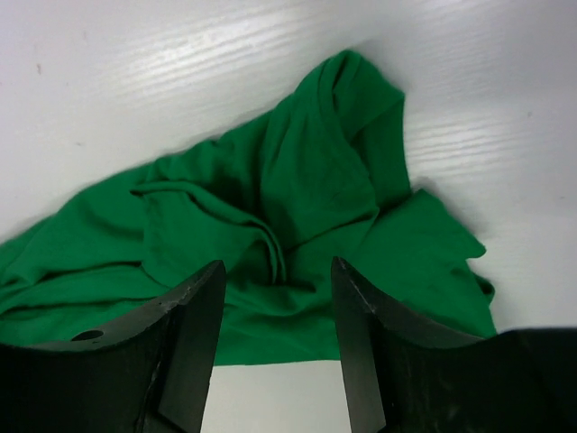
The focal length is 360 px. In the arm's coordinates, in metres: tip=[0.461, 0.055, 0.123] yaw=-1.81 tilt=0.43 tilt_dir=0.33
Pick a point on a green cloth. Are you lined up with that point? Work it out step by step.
Green cloth: pixel (301, 187)
Spot straight below the gripper: (309, 193)
Error right in the image ≈ -0.005 m
Error up in the image ≈ 0.004 m
Image right, in the arm's axes = (cos(yaw), sin(yaw)) = (cos(-1.81), sin(-1.81)) = (-0.237, -0.972)
Image up, in the arm's axes = (-sin(yaw), cos(yaw)) = (0.972, -0.237)
Move = error right * image right + error up * image up = -0.005 * (-0.237, -0.972) + 0.004 * (0.972, -0.237) = (0.005, 0.004) m
Goal = tip + move = (0.461, 0.055) + (0.005, 0.004) = (0.466, 0.059) m
Distance to move = sqrt(0.005^2 + 0.004^2) = 0.006 m
Lined up (within 0.02 m)? 0.006 < 0.02, so yes
